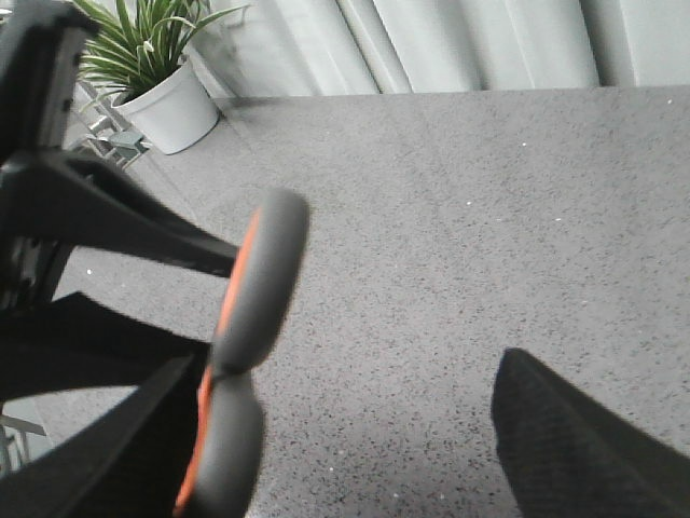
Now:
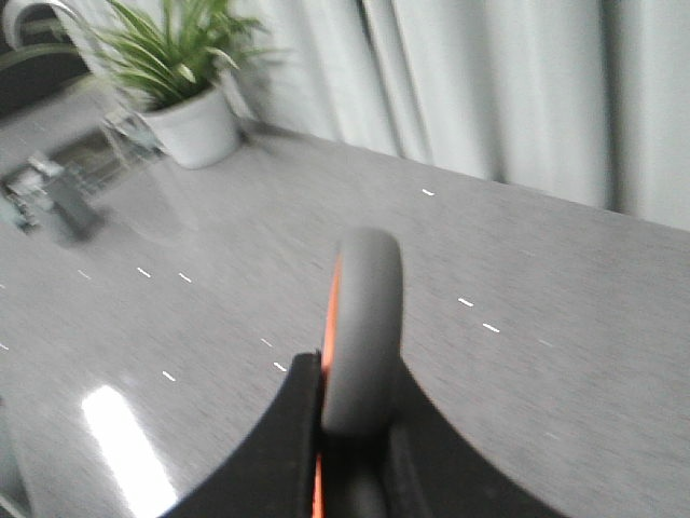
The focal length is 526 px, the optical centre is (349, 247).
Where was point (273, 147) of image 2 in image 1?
[251, 115]
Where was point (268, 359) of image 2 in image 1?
hidden
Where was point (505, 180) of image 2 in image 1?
[487, 88]
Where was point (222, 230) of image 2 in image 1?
[213, 200]
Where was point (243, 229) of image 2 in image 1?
[233, 194]
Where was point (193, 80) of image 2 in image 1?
[159, 60]
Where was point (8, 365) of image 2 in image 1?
hidden
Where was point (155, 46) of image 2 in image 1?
[114, 31]
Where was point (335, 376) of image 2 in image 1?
moved
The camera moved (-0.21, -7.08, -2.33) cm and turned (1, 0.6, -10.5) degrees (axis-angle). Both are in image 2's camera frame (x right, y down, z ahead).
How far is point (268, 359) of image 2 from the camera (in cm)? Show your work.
Match in image 1: hidden, so can't triangulate
Estimated depth: about 58.5 cm
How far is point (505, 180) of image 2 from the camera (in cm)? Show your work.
Match in image 1: (487, 88)
Lens distortion: small
With the camera's turn undone = (487, 88) rotated by (-1, -0.6, 10.5) degrees = (506, 125)
Parallax in y = 125 - 180 = -55 px
Pixels from centre = 125 - 247 = -122 px
Depth = (focal length * move down - pixels from centre * move ahead) / parallax = (526 * (-7.08) - (-122) * (-2.33)) / (-55) = (-3724.08 - 284.26) / (-55) = -4008.34 / (-55) = 72.9 cm
